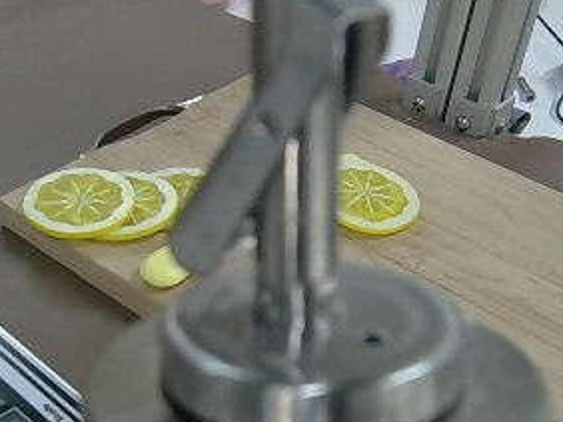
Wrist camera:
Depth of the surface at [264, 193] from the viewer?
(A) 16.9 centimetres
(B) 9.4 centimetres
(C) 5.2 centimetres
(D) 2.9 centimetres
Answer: (A)
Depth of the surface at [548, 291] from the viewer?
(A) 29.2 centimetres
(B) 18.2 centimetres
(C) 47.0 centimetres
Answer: (C)
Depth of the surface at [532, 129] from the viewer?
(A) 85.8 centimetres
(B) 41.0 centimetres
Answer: (A)
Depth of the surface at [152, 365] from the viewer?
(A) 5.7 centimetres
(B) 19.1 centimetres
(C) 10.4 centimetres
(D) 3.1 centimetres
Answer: (B)
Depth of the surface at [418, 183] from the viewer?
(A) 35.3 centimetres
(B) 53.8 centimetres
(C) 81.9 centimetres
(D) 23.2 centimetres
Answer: (B)
